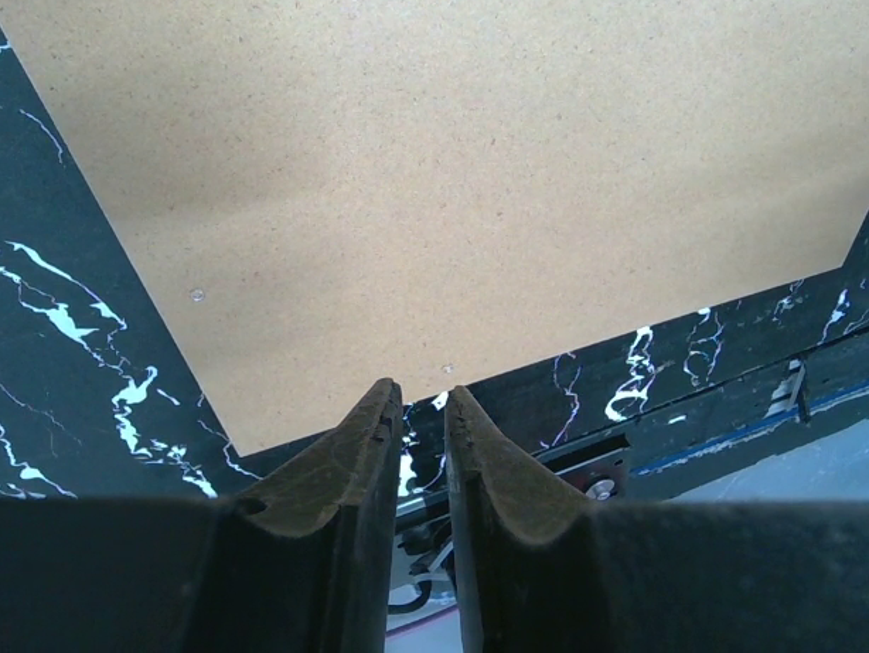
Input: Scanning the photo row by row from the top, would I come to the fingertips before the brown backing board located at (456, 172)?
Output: no
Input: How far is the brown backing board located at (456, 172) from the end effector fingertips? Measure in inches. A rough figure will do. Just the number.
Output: 3
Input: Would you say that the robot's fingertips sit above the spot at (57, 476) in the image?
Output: yes
